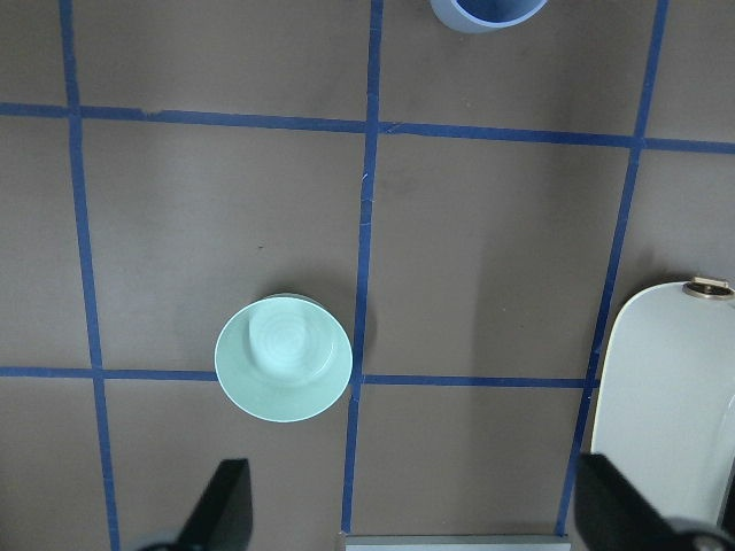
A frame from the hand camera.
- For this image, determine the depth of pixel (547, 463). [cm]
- 56.8 centimeters
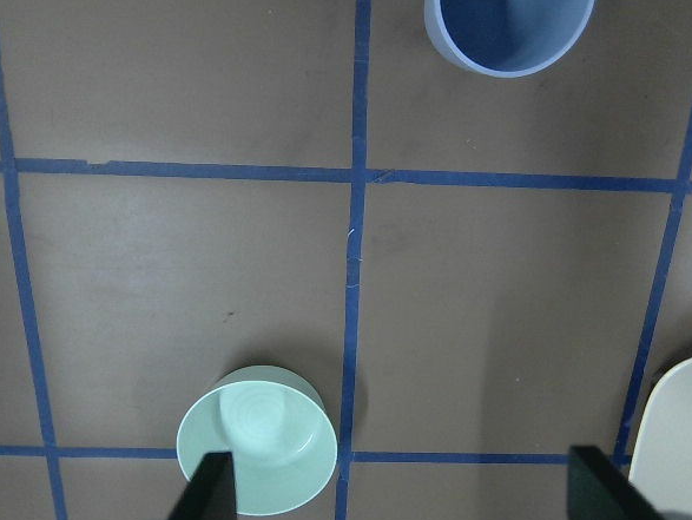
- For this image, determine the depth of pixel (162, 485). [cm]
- 47.1 centimeters
